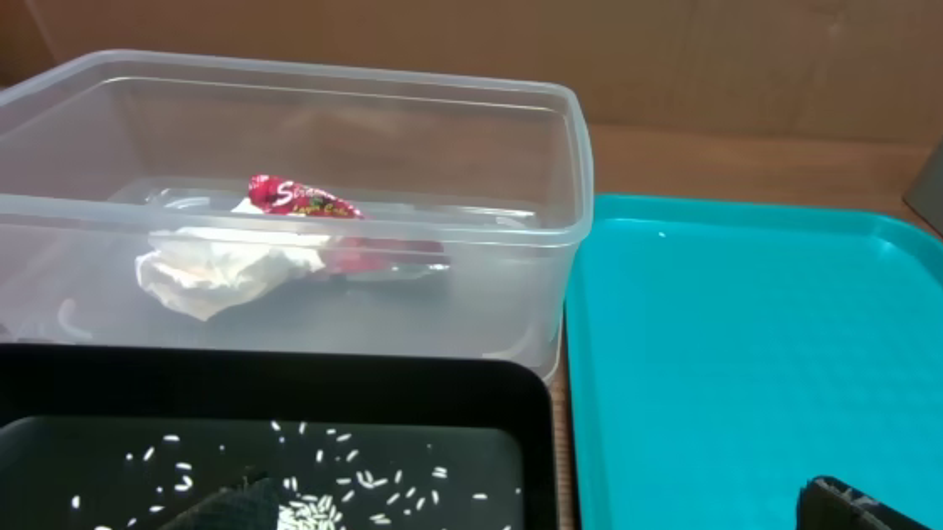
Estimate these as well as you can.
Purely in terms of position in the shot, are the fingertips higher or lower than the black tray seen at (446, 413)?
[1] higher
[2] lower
2
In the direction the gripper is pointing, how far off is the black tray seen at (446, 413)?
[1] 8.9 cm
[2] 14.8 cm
2
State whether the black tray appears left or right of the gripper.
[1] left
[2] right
1
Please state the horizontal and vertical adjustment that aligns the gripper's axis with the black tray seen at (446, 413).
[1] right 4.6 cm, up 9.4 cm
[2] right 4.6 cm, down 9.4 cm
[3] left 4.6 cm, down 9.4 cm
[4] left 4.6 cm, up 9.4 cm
3
